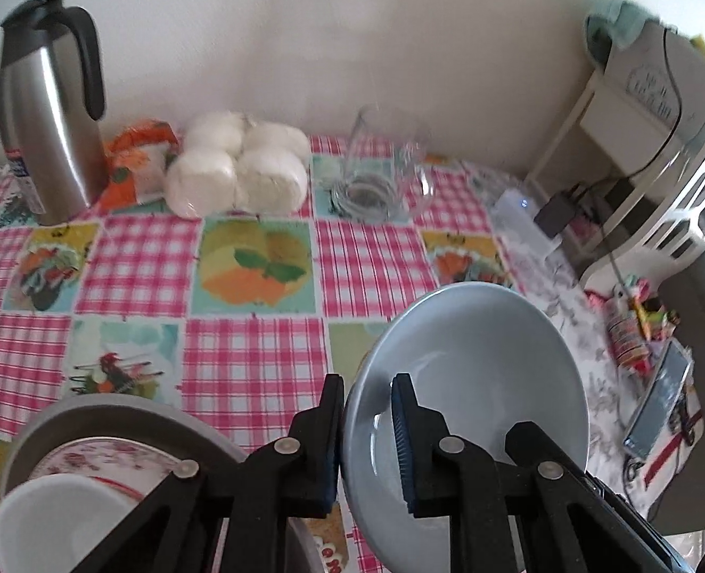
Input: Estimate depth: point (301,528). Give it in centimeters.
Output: 14.9 centimeters
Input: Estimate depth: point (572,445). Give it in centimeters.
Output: 11.0 centimeters
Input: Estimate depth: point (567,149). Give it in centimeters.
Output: 51.7 centimeters
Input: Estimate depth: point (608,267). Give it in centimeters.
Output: 39.4 centimeters
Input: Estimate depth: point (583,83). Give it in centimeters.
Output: 41.8 centimeters
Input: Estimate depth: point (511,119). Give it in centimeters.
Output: 49.8 centimeters
